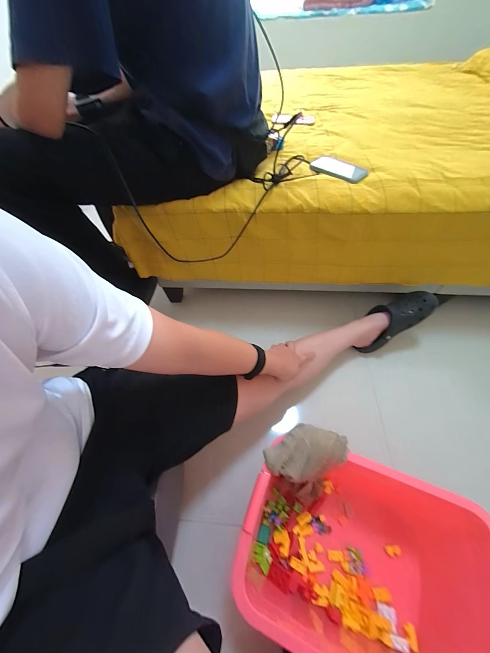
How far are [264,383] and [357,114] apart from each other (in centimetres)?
114.1

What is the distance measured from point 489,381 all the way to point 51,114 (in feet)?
4.170

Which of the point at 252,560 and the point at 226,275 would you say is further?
the point at 226,275

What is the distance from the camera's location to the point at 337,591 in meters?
0.489

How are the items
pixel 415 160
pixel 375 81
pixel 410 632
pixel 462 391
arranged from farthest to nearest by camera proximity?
1. pixel 375 81
2. pixel 462 391
3. pixel 415 160
4. pixel 410 632

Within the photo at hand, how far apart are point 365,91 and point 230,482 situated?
181.0cm

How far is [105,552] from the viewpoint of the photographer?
280mm

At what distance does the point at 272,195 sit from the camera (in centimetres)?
63.2

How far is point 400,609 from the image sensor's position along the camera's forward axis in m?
0.476

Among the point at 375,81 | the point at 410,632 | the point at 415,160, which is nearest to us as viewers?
the point at 410,632

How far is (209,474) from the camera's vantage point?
2.228 feet

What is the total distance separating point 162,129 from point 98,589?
0.776 metres

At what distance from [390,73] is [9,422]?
2.069 meters

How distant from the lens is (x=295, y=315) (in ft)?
3.284

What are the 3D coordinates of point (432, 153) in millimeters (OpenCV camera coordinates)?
(555, -513, 723)

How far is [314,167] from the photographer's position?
70.2 cm

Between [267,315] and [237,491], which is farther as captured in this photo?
[267,315]

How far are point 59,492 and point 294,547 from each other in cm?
49.2

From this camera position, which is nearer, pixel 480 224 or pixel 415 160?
pixel 480 224

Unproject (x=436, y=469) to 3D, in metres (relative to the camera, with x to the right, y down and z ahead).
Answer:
(0.538, 0.402, 0.688)

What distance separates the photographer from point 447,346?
826 mm

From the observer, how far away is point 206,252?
0.755 meters

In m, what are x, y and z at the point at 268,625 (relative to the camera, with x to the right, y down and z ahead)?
(0.033, 0.417, 0.341)
